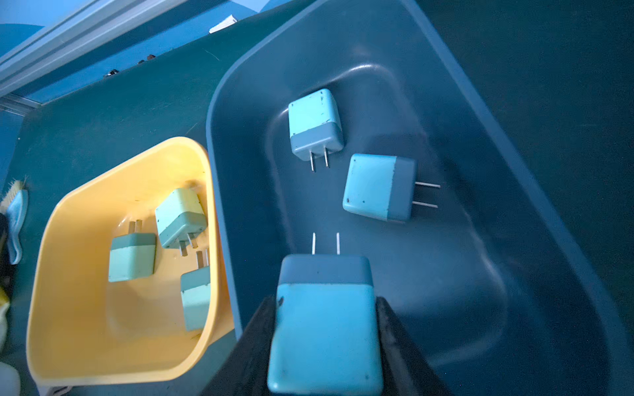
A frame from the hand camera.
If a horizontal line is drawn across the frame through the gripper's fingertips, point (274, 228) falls above it.
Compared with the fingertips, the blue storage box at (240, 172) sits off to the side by 0.068 m to the left.
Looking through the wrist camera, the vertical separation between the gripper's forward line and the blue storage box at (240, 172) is 0.018 m up.
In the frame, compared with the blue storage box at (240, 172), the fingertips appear lower.
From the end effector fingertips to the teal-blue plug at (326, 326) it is 0.031 m.
